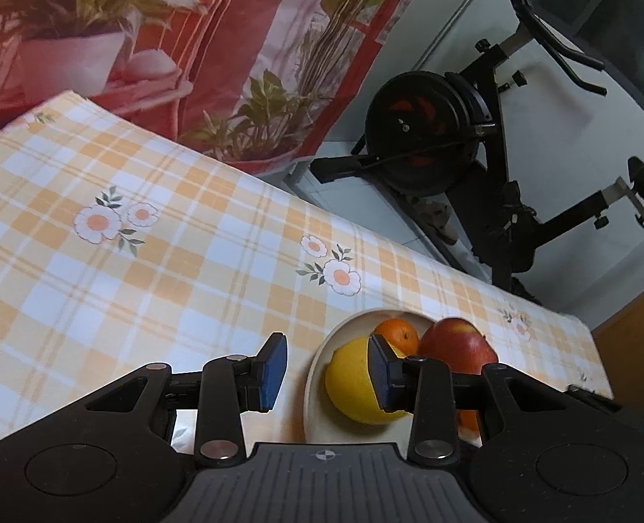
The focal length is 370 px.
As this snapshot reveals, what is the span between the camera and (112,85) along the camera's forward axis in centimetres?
37.7

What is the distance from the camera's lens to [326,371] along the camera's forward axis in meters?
0.240

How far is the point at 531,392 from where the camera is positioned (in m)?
0.079

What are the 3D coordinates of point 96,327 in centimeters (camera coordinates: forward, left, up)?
(19.7, 14.2, -4.2)

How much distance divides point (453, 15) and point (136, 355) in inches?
63.92

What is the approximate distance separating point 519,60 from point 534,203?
58.5 centimetres

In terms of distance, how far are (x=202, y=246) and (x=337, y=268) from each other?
124 millimetres

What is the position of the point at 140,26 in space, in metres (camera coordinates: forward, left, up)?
(0.340, 0.225, 0.288)

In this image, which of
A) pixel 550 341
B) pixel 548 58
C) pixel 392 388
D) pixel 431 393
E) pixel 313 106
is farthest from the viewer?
pixel 548 58

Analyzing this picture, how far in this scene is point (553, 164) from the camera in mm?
1156

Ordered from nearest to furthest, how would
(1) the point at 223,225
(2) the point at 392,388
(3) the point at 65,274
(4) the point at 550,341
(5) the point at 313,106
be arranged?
(2) the point at 392,388 < (3) the point at 65,274 < (1) the point at 223,225 < (4) the point at 550,341 < (5) the point at 313,106

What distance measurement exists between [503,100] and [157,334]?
1.486m

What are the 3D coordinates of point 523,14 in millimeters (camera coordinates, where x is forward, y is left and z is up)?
(739, -569, 697)

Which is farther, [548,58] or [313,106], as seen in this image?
[548,58]

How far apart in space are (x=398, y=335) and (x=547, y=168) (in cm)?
127.9

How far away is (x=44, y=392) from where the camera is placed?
0.154 meters

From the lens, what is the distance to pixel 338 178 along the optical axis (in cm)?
138.6

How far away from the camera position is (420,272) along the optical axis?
1.307 feet

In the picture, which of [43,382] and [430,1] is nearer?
[43,382]

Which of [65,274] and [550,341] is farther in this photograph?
[550,341]

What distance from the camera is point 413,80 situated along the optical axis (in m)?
1.186

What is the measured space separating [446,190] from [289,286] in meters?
1.108

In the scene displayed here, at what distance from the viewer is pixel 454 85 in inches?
42.65
